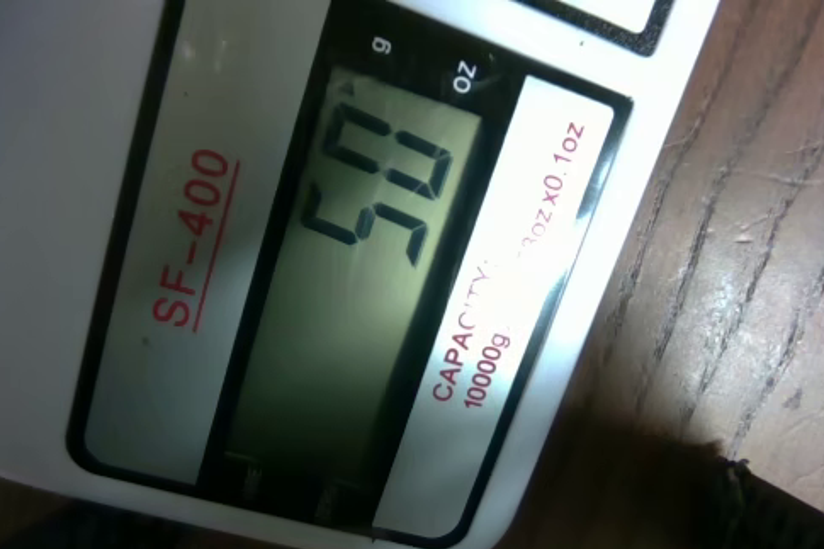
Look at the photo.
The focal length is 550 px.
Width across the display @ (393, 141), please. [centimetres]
Somewhere near 1.9 centimetres.
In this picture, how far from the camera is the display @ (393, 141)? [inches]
It's 2.8 inches away.
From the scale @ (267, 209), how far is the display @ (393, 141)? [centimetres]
Roughly 1.8 centimetres.
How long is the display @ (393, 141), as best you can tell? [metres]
Roughly 0.053 metres.
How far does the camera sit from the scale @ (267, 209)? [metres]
Close to 0.070 metres.
